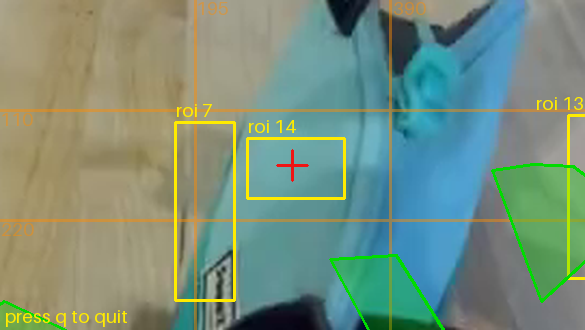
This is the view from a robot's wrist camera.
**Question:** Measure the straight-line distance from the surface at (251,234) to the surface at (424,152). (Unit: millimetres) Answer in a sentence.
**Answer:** Measured point to point, the surface at (251,234) and the surface at (424,152) are 59 mm apart.

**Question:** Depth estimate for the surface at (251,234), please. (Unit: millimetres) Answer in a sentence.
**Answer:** From the lens, the surface at (251,234) is about 252 mm away.

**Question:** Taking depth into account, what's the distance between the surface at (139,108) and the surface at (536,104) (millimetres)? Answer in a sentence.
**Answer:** A straight line from the surface at (139,108) to the surface at (536,104) would be 211 mm long.

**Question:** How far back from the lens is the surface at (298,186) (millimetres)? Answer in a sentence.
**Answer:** In camera coordinates, the surface at (298,186) has a depth of 247 mm.

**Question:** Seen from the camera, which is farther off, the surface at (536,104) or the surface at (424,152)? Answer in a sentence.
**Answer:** As for the surface at (536,104) and the surface at (424,152), the farther away is the surface at (536,104).

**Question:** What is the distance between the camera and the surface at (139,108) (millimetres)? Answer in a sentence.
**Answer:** Measured from the camera, the surface at (139,108) is 370 mm away.

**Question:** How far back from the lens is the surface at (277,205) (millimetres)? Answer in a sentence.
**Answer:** The distance between the lens and the surface at (277,205) is 250 mm.

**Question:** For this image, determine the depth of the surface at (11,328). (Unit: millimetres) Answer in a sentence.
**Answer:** The camera is separated from the surface at (11,328) by 270 mm.

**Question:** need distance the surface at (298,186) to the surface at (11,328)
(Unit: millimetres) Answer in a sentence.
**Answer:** The 3D distance between the surface at (298,186) and the surface at (11,328) comes to 118 mm.

